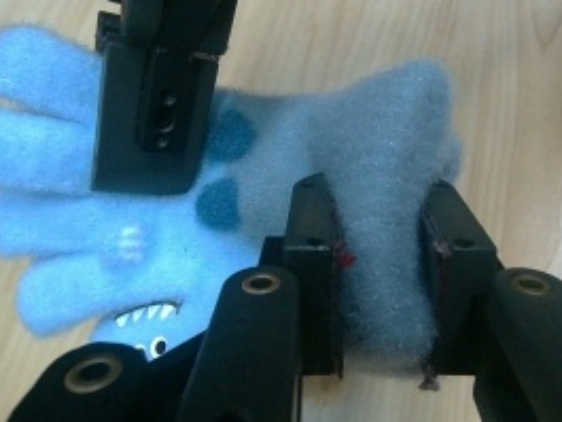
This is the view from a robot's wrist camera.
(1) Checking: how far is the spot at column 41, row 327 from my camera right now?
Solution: 0.131 m
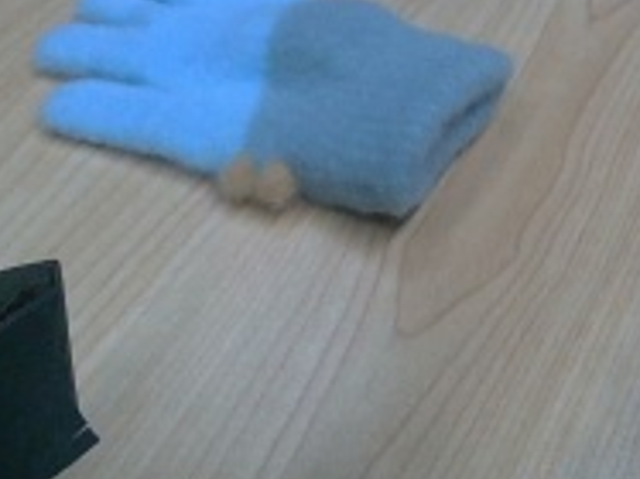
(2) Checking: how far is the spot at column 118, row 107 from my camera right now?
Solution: 0.192 m
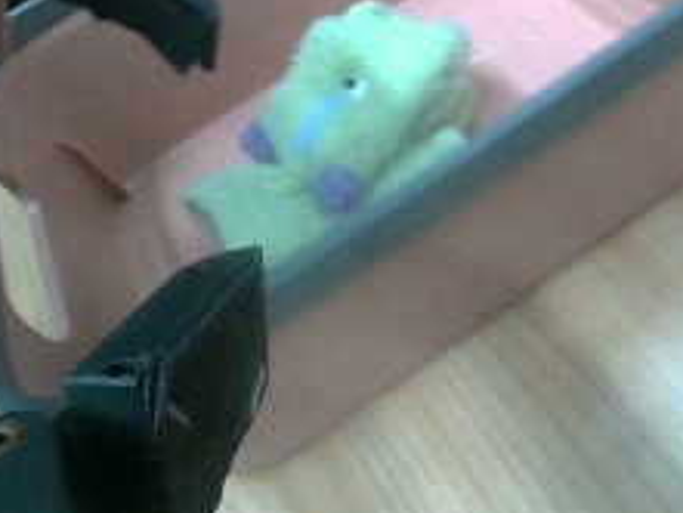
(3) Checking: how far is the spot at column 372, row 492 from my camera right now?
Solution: 0.212 m
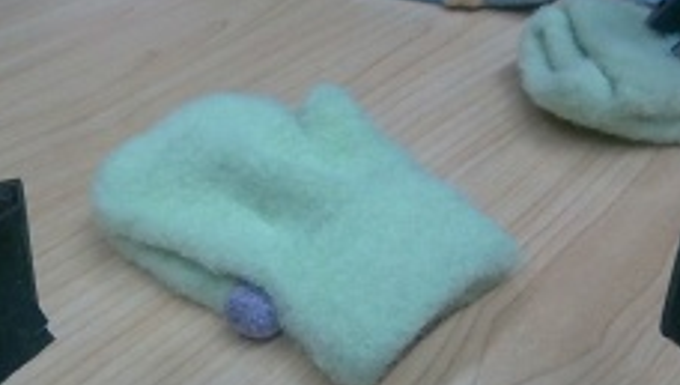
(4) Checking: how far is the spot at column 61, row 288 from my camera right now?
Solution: 0.184 m
